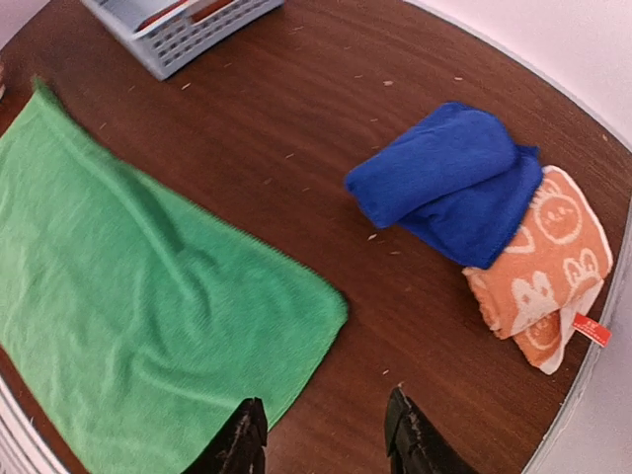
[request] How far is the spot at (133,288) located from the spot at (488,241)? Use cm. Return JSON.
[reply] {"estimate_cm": 31.0}
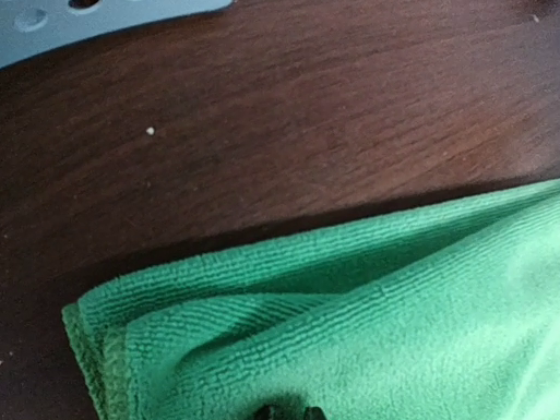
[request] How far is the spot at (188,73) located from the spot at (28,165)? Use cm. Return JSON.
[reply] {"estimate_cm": 5.5}
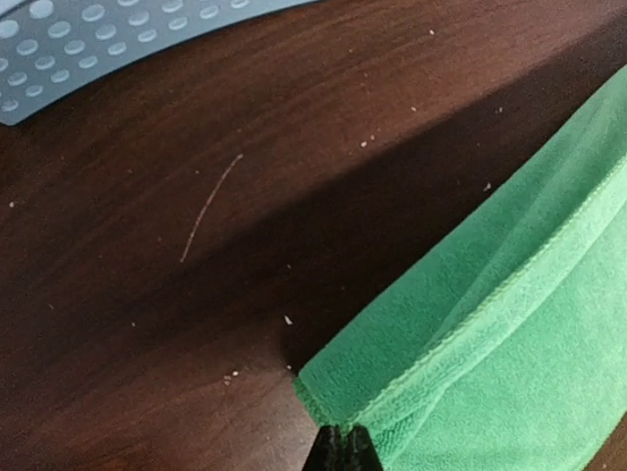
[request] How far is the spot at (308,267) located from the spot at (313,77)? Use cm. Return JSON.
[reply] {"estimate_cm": 9.2}
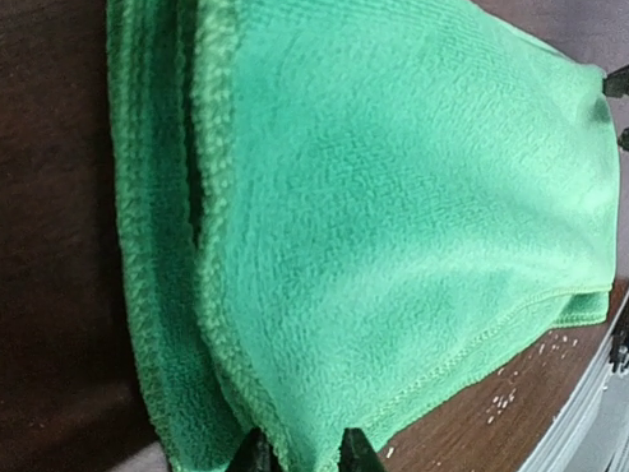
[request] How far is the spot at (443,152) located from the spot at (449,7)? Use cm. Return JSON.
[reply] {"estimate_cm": 4.2}
